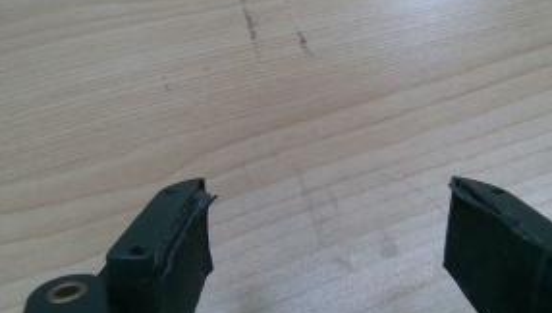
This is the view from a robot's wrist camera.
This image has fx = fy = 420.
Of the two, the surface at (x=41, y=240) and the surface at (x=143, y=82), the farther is the surface at (x=143, y=82).
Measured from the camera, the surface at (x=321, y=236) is 143mm away.
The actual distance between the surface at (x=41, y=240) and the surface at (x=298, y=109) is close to 109mm.
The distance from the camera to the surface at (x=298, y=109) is 172mm.
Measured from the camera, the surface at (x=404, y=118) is 166mm away.
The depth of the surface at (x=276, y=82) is 181mm.
